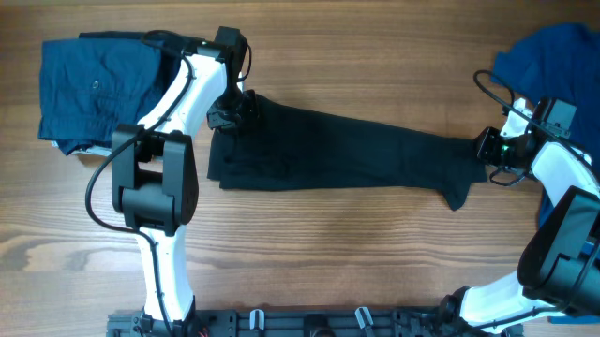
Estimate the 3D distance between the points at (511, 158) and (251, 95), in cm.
49.4
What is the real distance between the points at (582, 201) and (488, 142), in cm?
37.4
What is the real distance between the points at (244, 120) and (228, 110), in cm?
4.4
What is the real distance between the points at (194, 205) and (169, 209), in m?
0.050
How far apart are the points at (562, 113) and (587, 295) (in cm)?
35.2
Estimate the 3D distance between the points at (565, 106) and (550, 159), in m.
0.148
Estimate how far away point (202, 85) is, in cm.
59.9
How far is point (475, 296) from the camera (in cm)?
66.0
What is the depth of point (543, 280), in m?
0.464
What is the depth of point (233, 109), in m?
0.791
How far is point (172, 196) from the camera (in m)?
0.524
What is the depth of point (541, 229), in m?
0.501
